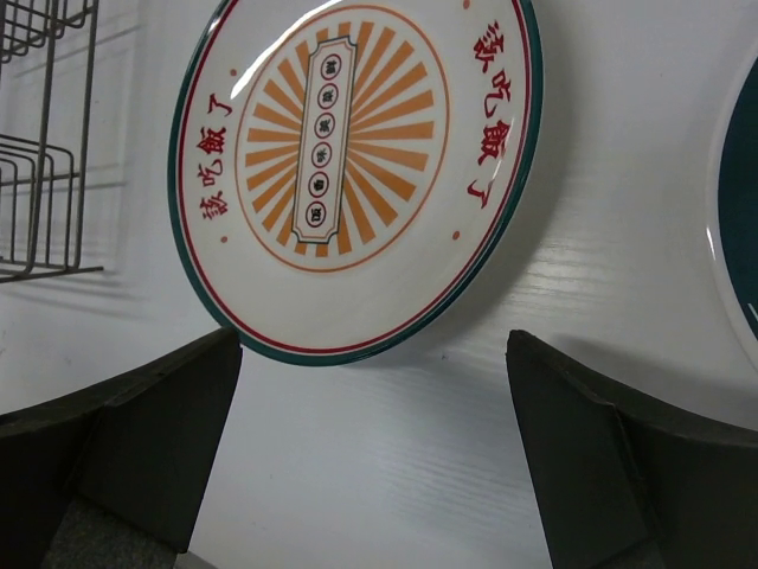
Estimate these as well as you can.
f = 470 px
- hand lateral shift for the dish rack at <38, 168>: Left: 0.24 m
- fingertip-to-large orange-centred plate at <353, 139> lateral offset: Left: 0.01 m
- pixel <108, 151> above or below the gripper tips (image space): Above
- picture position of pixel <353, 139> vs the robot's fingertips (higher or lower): Higher
